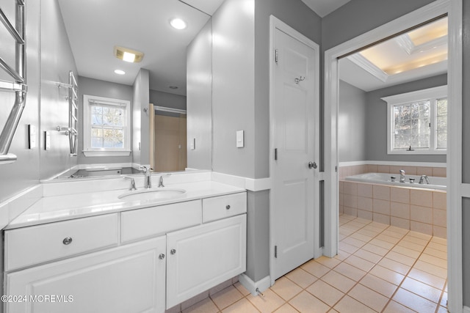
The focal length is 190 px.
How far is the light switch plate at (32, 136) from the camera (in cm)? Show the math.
Edges: (31, 124), (32, 149)
Real span ≈ 12.1 cm
Span in the image = √((32 − 31)² + (149 − 124)²) = 25 px
Distance = focal length × real span / span in the image = 190 × 12.1 / 25 = 92.0 cm
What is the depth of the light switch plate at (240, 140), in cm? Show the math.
Edges: (240, 130), (240, 148)
Real span ≈ 14.4 cm
Span in the image = 148 − 130 = 18 px
Distance = focal length × real span / span in the image = 190 × 14.4 / 18 = 152.0 cm
